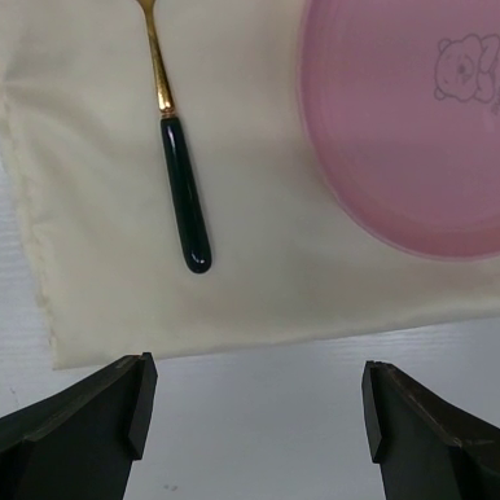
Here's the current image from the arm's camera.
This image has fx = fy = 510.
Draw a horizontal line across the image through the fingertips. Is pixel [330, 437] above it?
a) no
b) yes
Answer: a
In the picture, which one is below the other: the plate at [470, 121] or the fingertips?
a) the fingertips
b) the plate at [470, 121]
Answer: a
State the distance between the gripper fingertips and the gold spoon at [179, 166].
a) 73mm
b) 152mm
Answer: b
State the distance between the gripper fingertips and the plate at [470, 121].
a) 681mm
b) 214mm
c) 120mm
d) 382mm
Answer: b
